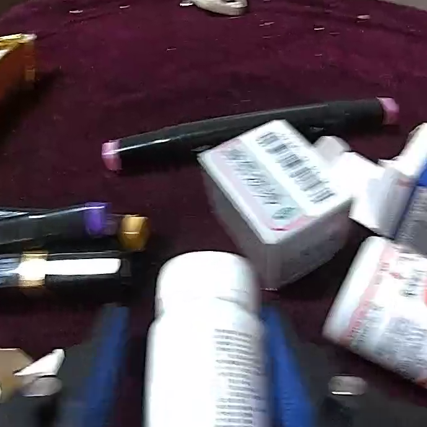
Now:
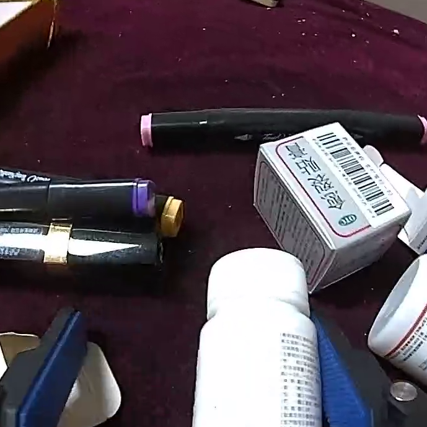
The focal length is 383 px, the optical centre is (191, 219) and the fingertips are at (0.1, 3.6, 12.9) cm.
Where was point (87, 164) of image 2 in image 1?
[72, 194]
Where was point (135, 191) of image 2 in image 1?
[87, 214]
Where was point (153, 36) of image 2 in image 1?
[125, 63]
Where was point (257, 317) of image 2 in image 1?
[198, 316]
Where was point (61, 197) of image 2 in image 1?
[33, 227]
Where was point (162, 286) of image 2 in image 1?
[132, 296]
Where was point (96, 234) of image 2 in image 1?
[70, 257]
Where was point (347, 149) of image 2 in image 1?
[284, 145]
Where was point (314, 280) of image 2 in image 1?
[268, 275]
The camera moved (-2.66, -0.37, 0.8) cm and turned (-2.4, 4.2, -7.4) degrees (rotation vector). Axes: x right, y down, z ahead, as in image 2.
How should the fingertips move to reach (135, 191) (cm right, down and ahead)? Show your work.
In image 1: (87, 214)
Lens distortion: small
With the camera's turn undone = (87, 214) rotated by (2.4, -4.2, 7.4) degrees = (59, 182)
Parallax in x = 59 − 135 = -76 px
Pixels from centre = 59 − 191 = -132 px
Depth = (focal length × move right − pixels from centre × move ahead) / parallax = (383 × (-2.66) − (-132) × 0.8) / (-76) = (-1018.78 − (-105.6)) / (-76) = -913.18 / (-76) = 12.0 cm
Right of the camera = (x − centre x) × depth / focal length = (135 − 191) × 12.0 / 383 = -1.8 cm
Down from the camera = (y − centre y) × depth / focal length = (191 − 219) × 12.0 / 383 = -0.9 cm
From the fingertips = (right, down, depth) − fingertips = (-1.8, -0.9, 12.0) − (0.1, 3.6, 12.9) = (-1.9, -4.5, -0.9) cm
Between the fingers? no
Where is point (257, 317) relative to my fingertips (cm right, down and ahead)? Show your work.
In image 1: (198, 316)
Lens distortion: small
With the camera's turn undone = (198, 316) rotated by (2.4, -4.2, 7.4) degrees = (159, 298)
Parallax in x = 159 − 257 = -98 px
Pixels from centre = 159 − 191 = -32 px
Depth = (focal length × move right − pixels from centre × move ahead) / parallax = (383 × (-2.66) − (-32) × 0.8) / (-98) = (-1018.78 − (-25.6)) / (-98) = -993.18 / (-98) = 10.1 cm
Right of the camera = (x − centre x) × depth / focal length = (257 − 191) × 10.1 / 383 = 1.7 cm
Down from the camera = (y − centre y) × depth / focal length = (317 − 219) × 10.1 / 383 = 2.6 cm
From the fingertips = (right, down, depth) − fingertips = (1.7, 2.6, 10.1) − (0.1, 3.6, 12.9) = (1.6, -1.0, -2.8) cm
Between the fingers? maybe
